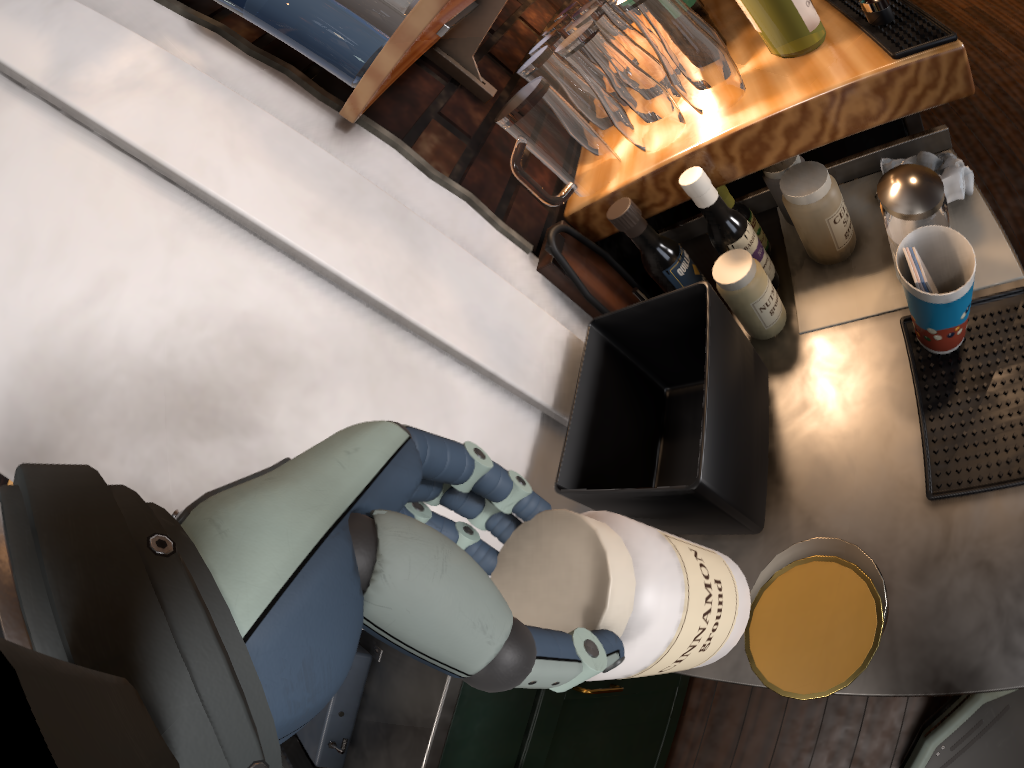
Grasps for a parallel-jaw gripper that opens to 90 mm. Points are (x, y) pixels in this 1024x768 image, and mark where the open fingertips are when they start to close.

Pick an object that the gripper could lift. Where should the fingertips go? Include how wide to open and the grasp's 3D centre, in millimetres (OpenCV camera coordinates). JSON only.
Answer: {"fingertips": [[782, 215], [846, 187]], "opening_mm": 90, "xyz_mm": [348, -210, 397]}

